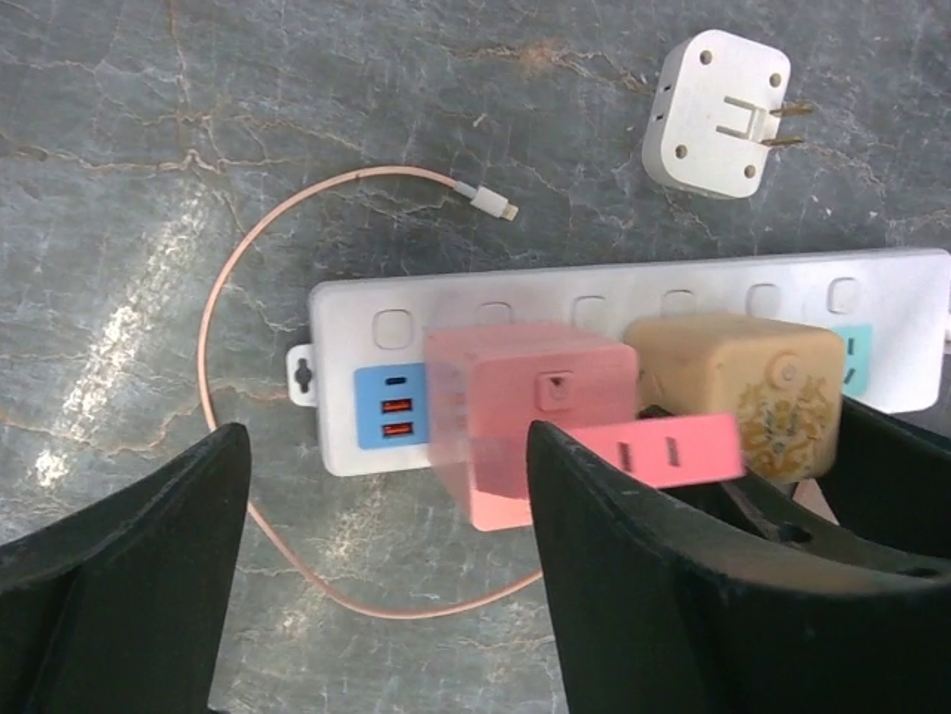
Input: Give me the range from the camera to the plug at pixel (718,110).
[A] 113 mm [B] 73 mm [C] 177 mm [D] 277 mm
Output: D
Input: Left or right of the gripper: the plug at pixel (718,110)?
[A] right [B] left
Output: A
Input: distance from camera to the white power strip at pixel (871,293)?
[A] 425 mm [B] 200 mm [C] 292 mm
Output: C
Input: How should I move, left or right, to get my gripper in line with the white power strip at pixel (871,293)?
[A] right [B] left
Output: A
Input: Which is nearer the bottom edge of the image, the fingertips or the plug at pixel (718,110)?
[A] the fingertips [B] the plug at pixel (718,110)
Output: A
